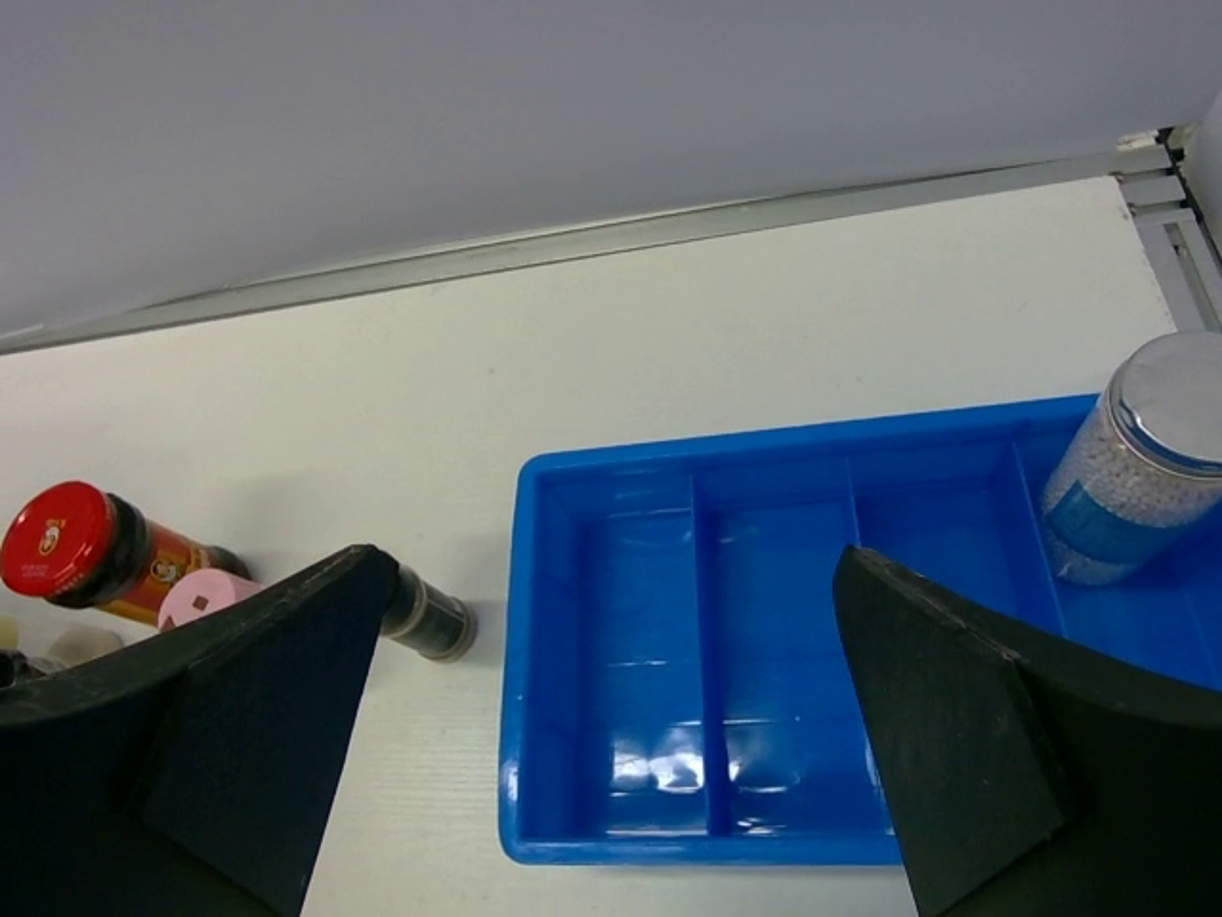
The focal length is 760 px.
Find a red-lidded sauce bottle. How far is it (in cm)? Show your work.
Position in the image: (79, 549)
Endpoints: (103, 610), (144, 516)
Span in the image = sqrt((144 - 103)^2 + (610 - 516)^2) = 103 px
True span ≈ 5.6 cm
Depth = focal length * true span / span in the image = 760 * 5.6 / 103 = 41.3 cm
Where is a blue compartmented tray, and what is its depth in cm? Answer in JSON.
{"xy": [680, 717], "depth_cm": 40.9}
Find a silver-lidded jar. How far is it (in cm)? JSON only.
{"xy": [1135, 482], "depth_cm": 29.3}
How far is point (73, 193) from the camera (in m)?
0.568
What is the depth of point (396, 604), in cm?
38.0
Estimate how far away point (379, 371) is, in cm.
57.4
